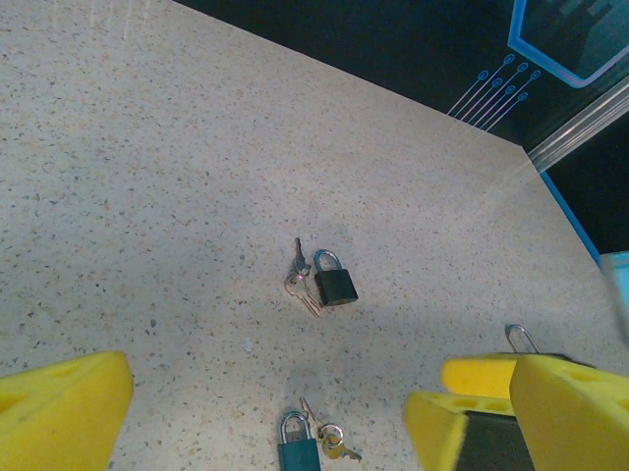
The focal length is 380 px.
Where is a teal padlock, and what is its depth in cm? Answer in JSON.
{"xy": [300, 453], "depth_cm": 23.1}
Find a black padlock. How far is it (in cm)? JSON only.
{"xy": [337, 289], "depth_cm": 31.6}
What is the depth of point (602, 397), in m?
0.068
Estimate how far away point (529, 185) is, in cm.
69.6
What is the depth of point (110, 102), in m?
0.321
